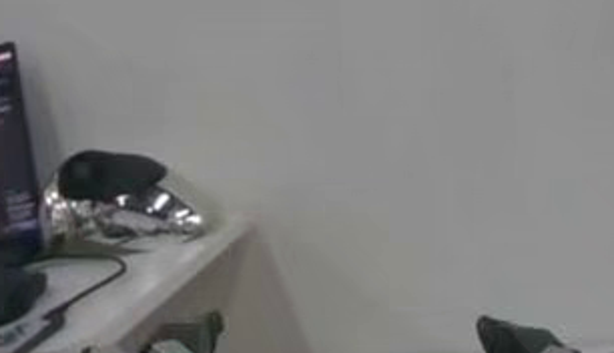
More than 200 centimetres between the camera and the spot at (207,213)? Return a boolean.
False
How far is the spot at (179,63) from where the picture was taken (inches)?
Depth: 30.9 inches.
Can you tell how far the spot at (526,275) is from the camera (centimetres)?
Roughly 71.4 centimetres.
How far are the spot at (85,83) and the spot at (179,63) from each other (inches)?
Estimated: 5.1 inches.
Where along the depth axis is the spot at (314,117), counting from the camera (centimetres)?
75.1 centimetres.
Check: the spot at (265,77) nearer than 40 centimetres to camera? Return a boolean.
False
